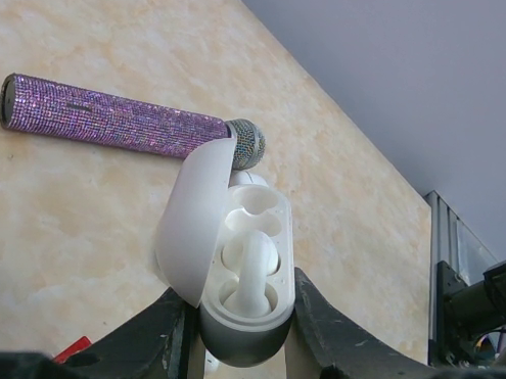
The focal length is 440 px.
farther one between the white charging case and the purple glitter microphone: The purple glitter microphone
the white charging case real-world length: 60 millimeters
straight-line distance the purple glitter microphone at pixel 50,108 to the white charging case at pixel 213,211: 241 millimeters
